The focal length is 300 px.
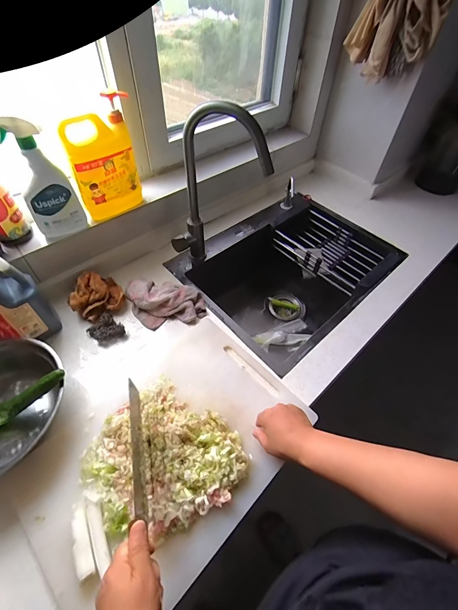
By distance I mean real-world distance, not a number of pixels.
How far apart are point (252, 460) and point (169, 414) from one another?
0.565 ft

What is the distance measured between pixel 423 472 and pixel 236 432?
0.307 m

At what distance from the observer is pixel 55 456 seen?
56.4 cm

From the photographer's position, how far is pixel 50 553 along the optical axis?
18.65 inches

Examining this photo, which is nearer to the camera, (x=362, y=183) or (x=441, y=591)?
(x=441, y=591)

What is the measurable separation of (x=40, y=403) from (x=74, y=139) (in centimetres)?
54.0

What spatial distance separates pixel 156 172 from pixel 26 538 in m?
0.865

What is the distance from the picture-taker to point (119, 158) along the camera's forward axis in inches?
26.86

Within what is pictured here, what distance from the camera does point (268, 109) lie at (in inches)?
42.22

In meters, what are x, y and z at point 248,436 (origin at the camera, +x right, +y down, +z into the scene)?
(0.037, 0.243, 0.571)

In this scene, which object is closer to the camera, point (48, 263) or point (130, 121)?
point (130, 121)

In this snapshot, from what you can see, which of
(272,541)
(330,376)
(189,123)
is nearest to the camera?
(189,123)

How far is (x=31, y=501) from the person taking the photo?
0.511 m

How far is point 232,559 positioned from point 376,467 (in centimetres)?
149.8

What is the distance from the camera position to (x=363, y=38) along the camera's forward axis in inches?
32.27

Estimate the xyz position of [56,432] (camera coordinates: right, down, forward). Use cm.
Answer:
(-32.7, 24.0, 59.1)

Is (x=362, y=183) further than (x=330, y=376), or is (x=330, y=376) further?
(x=362, y=183)

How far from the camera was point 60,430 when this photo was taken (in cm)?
59.5

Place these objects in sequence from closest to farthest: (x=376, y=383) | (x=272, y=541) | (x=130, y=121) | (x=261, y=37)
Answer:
1. (x=130, y=121)
2. (x=261, y=37)
3. (x=272, y=541)
4. (x=376, y=383)

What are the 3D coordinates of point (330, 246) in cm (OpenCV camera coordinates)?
(37.4, -21.5, 107.6)

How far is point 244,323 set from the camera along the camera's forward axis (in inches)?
40.46

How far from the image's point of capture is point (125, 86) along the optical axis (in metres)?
0.691

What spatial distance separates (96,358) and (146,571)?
0.426 m
